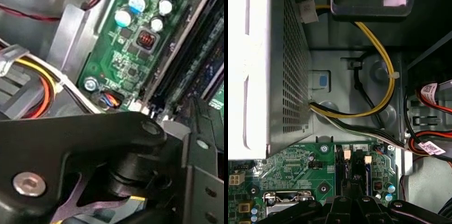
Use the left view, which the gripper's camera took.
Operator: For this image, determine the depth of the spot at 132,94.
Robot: 7.9 in
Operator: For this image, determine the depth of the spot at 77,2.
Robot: 7.7 in
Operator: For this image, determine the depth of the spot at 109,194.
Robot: 4.4 in
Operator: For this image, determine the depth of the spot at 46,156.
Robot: 3.4 in
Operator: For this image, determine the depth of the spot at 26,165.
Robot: 3.2 in
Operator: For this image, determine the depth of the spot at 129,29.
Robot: 7.2 in
